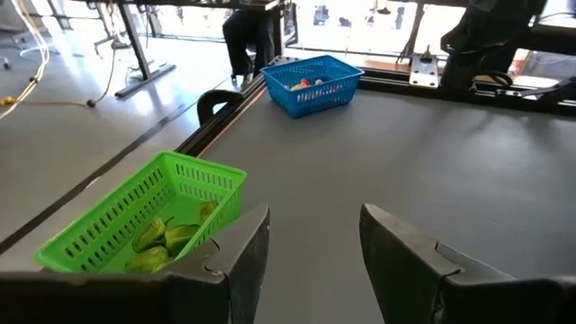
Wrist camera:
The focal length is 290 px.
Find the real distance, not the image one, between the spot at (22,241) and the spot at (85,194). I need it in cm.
About 33.9 cm, straight-line.
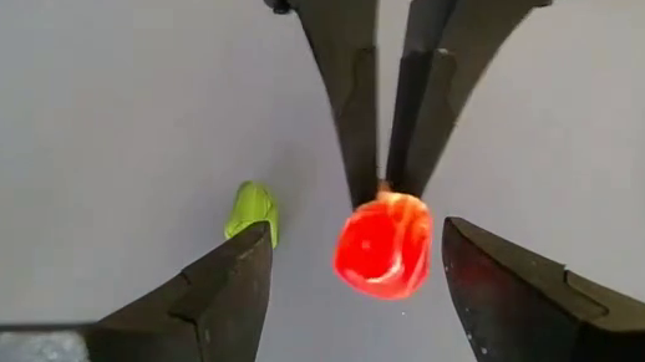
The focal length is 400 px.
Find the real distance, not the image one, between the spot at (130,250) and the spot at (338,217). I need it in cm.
About 11.6 cm, straight-line.
